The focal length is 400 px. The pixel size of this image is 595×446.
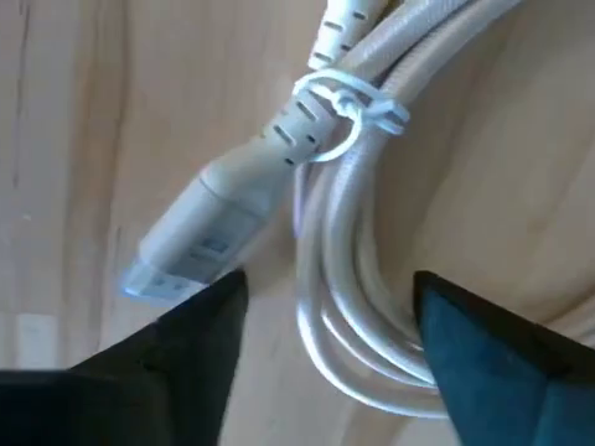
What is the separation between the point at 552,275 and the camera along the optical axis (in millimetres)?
109

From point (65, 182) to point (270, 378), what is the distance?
3.02 inches

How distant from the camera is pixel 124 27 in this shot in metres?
0.083

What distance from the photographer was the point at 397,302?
0.334ft

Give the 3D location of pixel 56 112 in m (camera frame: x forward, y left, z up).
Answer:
(0.087, 0.053, 0.024)

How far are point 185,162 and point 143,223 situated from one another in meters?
0.019

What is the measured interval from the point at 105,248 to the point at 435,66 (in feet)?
0.288

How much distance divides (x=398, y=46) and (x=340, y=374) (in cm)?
8.0

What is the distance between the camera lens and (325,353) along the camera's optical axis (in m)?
0.103

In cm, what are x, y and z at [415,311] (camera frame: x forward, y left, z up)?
(9.9, -2.9, -2.2)

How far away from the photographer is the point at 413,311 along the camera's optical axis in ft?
0.339

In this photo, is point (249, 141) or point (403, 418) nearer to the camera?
point (249, 141)

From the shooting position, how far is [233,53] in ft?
0.287

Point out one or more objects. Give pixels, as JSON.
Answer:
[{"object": "strands", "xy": [345, 323]}, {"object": "tie", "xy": [350, 102]}]

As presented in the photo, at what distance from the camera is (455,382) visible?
8.0 centimetres

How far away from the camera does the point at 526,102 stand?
9.7cm
